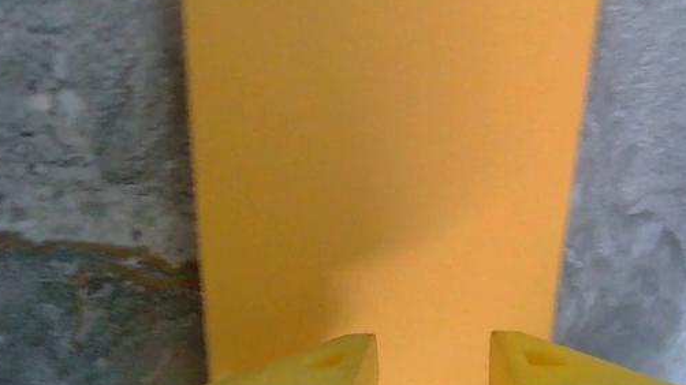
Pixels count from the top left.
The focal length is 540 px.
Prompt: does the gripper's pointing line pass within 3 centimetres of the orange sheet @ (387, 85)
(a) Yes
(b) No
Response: (b) No

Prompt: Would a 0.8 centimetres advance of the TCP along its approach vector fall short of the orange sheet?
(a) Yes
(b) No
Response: (a) Yes

